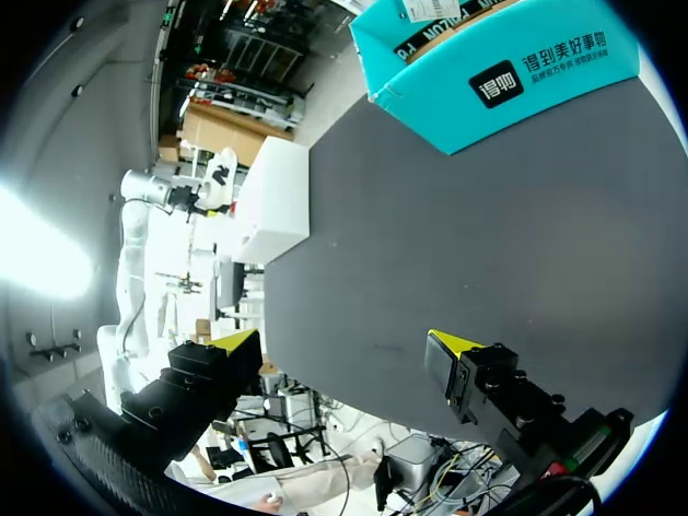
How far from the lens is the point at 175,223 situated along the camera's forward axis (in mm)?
3872

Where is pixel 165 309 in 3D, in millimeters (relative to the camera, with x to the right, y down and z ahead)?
(-1278, 382, 1271)

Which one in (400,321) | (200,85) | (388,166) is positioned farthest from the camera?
(200,85)

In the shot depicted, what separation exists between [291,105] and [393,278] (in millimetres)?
3568

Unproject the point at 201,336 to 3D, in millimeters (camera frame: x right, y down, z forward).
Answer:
(-2481, 1381, 3337)

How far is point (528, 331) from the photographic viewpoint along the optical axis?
186 mm

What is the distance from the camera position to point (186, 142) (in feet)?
9.982

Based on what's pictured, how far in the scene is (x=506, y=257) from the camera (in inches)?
8.66

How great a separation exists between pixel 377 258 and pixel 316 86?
11.472 feet

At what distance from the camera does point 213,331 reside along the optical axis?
346.0 cm

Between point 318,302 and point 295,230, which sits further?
point 295,230

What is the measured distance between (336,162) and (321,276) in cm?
28.1

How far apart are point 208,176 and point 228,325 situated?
139.73 inches

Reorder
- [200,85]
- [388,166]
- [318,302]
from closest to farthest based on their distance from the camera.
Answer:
[388,166]
[318,302]
[200,85]

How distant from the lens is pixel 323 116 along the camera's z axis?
95.35 inches

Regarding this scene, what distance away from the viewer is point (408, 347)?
0.321m

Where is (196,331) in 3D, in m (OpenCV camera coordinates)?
(-2.590, 1.313, 3.328)

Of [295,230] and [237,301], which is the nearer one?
[295,230]

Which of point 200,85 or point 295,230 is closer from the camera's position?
point 295,230

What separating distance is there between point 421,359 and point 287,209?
47.0 cm

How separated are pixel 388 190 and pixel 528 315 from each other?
298mm

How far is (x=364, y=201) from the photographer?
0.437m

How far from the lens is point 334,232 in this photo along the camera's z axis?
0.514 m
